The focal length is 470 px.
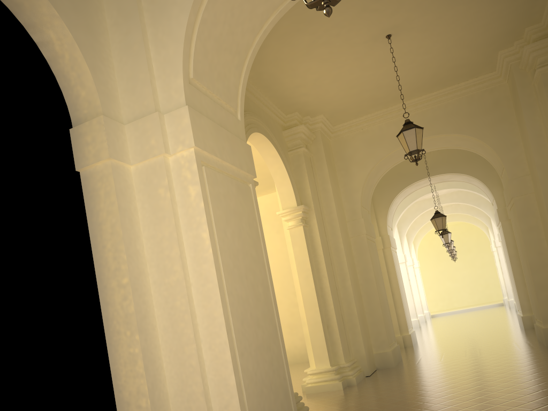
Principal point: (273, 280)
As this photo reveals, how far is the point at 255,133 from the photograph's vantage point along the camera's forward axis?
9491mm

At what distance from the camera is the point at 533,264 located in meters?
11.0

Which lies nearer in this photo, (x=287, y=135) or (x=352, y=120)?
(x=287, y=135)

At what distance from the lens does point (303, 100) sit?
10.8m

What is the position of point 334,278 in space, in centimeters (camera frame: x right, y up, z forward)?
(149, 6, 1158)

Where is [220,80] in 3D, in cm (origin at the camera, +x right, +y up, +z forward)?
(-62, 230, 541)

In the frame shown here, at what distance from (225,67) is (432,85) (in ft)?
25.1

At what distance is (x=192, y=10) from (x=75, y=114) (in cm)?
157

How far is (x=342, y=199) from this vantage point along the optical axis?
1275cm

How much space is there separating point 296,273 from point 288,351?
7.35m

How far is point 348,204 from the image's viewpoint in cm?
1269

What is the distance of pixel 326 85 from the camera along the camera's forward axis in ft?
33.7

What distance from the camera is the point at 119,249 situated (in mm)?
4481

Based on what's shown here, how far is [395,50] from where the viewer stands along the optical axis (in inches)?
368

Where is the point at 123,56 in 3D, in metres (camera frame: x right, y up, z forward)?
(-1.56, 2.32, 4.86)

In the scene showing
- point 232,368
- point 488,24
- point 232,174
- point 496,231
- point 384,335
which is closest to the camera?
point 232,368

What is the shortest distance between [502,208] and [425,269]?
22.6 metres

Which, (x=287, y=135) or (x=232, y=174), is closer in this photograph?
(x=232, y=174)

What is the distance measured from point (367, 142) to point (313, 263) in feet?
12.6

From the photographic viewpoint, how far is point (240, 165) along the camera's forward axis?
5.53 m

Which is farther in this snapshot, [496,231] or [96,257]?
[496,231]

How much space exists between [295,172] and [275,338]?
22.1 ft

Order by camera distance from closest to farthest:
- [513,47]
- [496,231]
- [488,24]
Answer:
[488,24], [513,47], [496,231]
